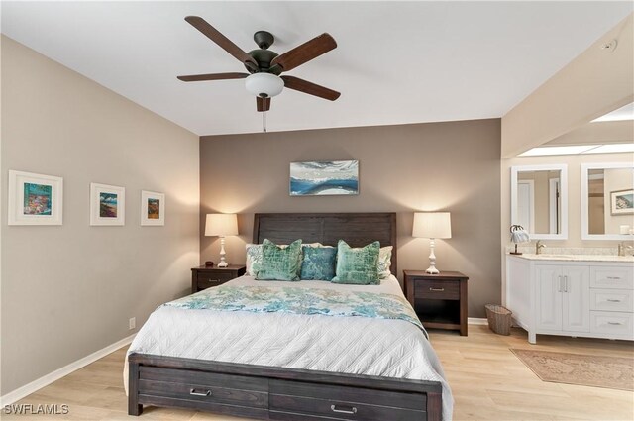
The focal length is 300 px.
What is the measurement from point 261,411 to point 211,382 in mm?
383

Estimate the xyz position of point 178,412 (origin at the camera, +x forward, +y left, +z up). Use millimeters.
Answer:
(2143, 989, -1446)

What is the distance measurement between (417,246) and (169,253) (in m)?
3.33

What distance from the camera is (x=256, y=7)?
6.25 feet

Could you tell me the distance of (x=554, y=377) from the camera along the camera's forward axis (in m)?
2.57

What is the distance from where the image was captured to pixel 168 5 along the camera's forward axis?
190 centimetres

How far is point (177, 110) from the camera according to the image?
11.9 ft

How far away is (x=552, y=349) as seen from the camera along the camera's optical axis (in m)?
3.15

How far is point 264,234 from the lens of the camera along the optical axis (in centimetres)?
432

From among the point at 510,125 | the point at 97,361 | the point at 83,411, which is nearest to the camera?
the point at 83,411

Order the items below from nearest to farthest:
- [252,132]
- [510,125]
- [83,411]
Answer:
[83,411], [510,125], [252,132]

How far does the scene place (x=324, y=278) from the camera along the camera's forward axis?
3455 mm

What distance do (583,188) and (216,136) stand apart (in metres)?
5.03

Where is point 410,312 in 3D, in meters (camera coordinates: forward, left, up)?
(2.21, -0.69, -0.75)

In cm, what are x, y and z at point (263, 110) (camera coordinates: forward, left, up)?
(261, 47, 87)

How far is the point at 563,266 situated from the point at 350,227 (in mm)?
2401

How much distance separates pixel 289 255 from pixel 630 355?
11.9 feet

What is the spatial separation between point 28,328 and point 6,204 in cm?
97

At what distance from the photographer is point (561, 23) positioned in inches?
80.8

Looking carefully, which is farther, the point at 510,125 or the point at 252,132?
the point at 252,132

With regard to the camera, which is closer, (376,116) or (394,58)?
(394,58)

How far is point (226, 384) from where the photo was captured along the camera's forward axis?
2.00m
